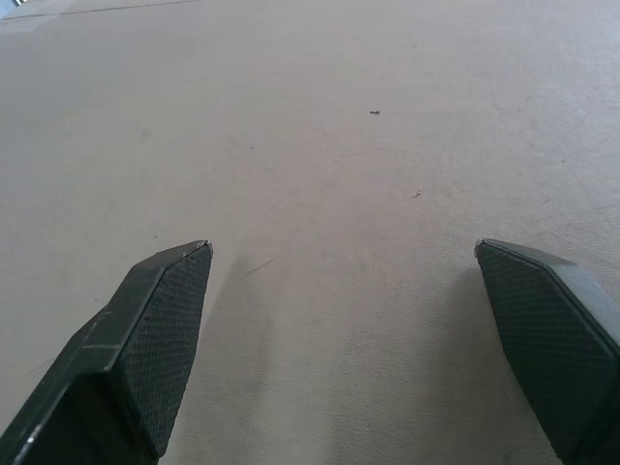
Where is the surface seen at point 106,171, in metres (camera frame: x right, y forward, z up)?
(-0.085, 0.159, 0.026)

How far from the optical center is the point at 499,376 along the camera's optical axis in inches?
3.37

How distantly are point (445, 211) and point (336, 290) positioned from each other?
0.044 meters

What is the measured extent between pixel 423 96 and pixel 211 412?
143mm

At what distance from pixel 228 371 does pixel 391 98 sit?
12.8 centimetres

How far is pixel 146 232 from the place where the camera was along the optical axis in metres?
0.133

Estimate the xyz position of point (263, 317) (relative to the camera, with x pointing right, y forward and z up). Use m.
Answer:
(-0.013, 0.104, -0.023)

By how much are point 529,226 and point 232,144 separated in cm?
11.3

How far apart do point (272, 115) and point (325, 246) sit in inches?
3.06

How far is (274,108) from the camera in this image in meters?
0.171

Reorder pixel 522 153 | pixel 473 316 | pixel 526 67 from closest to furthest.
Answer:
1. pixel 473 316
2. pixel 522 153
3. pixel 526 67

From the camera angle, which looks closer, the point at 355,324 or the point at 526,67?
the point at 355,324

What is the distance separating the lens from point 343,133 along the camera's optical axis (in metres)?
0.153

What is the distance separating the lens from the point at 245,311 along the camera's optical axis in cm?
10.7

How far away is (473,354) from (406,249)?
0.113 feet

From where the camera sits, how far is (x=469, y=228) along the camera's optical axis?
0.114 metres

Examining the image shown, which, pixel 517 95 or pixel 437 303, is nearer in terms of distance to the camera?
pixel 437 303

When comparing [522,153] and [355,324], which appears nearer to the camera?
[355,324]

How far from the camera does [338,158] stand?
0.143 m

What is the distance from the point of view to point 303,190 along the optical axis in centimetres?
13.5

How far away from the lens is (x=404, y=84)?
0.169 m

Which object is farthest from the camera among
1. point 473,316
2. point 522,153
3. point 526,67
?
point 526,67

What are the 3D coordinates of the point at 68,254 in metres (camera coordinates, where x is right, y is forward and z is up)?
(-0.083, 0.131, -0.007)
